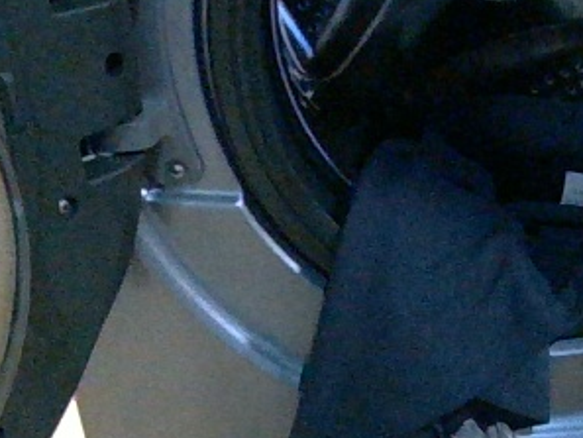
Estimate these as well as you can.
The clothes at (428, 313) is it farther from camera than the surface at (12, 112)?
Yep
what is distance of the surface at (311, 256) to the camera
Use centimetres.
~53.0 cm
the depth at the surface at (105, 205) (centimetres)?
~44.7 cm
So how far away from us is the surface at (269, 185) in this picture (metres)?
~0.508 m
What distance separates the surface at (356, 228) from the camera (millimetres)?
~511 mm
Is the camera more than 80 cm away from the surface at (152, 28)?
Nope
